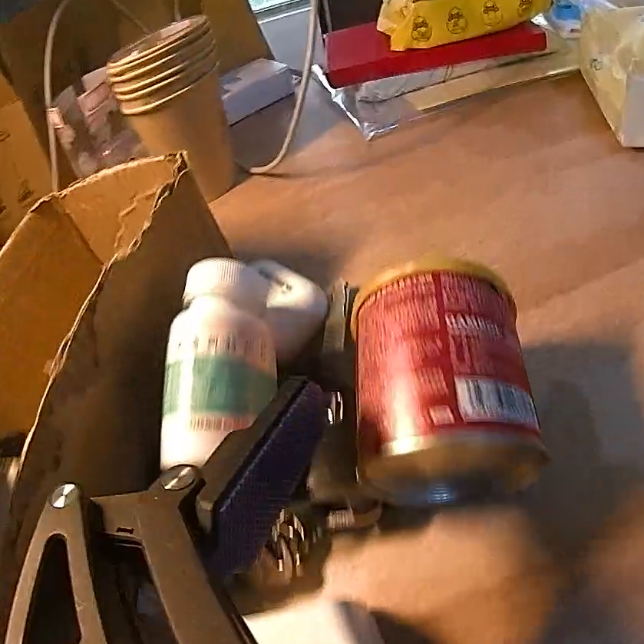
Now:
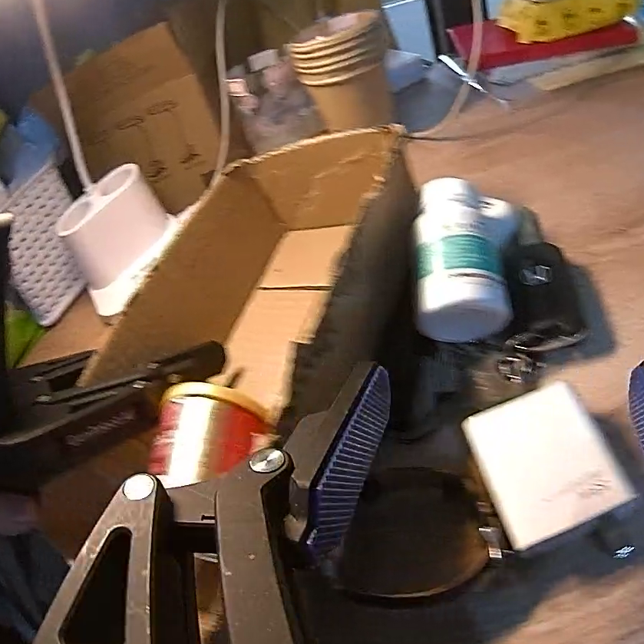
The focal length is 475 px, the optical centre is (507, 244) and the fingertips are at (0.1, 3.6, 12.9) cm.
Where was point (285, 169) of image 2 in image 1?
[92, 203]
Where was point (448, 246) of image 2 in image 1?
[196, 372]
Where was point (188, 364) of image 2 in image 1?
out of view
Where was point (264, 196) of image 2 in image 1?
[78, 233]
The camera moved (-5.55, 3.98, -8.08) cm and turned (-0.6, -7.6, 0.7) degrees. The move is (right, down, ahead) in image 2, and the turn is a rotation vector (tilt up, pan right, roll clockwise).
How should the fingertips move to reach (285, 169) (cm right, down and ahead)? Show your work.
Match in image 1: (92, 203)
Lens distortion: too large to triangulate
Estimated depth ≈ 28.2 cm
Right of the camera ≈ -14.4 cm
Down from the camera ≈ -4.9 cm
Offset = (right, down, depth) - fingertips = (-14.4, -4.9, 28.2) - (0.1, 3.6, 12.9) = (-14.5, -8.5, 15.3) cm
Is that point where the fingertips would close? no
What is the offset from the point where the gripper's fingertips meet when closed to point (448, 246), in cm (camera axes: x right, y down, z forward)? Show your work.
Match in image 1: (196, 372)
Lens distortion: too large to triangulate
Estimated depth ≈ 21.5 cm
Right of the camera = (x - centre x) * depth / focal length = (448 - 507) * 21.5 / 475 = -2.7 cm
Down from the camera = (y - centre y) * depth / focal length = (246 - 244) * 21.5 / 475 = 0.1 cm
Offset = (right, down, depth) - fingertips = (-2.7, 0.1, 21.5) - (0.1, 3.6, 12.9) = (-2.8, -3.5, 8.6) cm
Is that point where the fingertips would close? no
